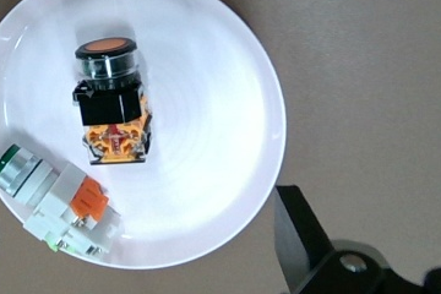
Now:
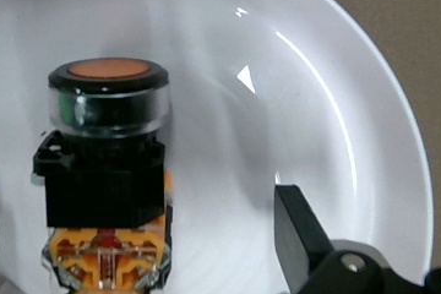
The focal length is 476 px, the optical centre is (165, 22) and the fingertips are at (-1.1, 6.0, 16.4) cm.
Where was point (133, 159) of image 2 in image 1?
[121, 88]
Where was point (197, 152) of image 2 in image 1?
[161, 82]
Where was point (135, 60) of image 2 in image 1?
[119, 38]
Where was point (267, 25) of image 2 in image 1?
[194, 15]
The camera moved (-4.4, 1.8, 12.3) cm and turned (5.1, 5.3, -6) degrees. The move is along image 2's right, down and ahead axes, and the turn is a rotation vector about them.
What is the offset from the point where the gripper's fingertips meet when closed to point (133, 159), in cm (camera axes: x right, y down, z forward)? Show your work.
Same point in image 1: (121, 88)
Lens distortion: small
Without the rotation = (121, 88) rotated by (-5.1, -5.3, 6) degrees = (66, 126)
Shift in x = 66 - 133 = -67 px
Pixels from centre = 66 - 165 = -99 px
Depth = (focal length * move right - pixels from centre * move ahead) / shift = (476 * (-4.4) - (-99) * 12.3) / (-67) = (-2094.4 - (-1217.7)) / (-67) = -876.7 / (-67) = 13.1 cm
Right of the camera = (x - centre x) * depth / focal length = (133 - 165) * 13.1 / 476 = -0.9 cm
Down from the camera = (y - centre y) * depth / focal length = (159 - 22) * 13.1 / 476 = 3.8 cm
From the fingertips = (right, down, depth) - fingertips = (-0.9, 3.8, 13.1) - (-1.1, 6.0, 16.4) = (0.2, -2.2, -3.3) cm
Between the fingers? no
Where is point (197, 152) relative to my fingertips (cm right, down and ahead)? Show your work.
Same point in image 1: (161, 82)
Lens distortion: small
Without the rotation = (161, 82) rotated by (-5.1, -5.3, 6) degrees = (108, 123)
Shift in x = 108 - 197 = -89 px
Pixels from centre = 108 - 165 = -57 px
Depth = (focal length * move right - pixels from centre * move ahead) / shift = (476 * (-4.4) - (-57) * 12.3) / (-89) = (-2094.4 - (-701.1)) / (-89) = -1393.3 / (-89) = 15.7 cm
Right of the camera = (x - centre x) * depth / focal length = (197 - 165) * 15.7 / 476 = 1.1 cm
Down from the camera = (y - centre y) * depth / focal length = (152 - 22) * 15.7 / 476 = 4.3 cm
From the fingertips = (right, down, depth) - fingertips = (1.1, 4.3, 15.7) - (-1.1, 6.0, 16.4) = (2.2, -1.7, -0.7) cm
Between the fingers? maybe
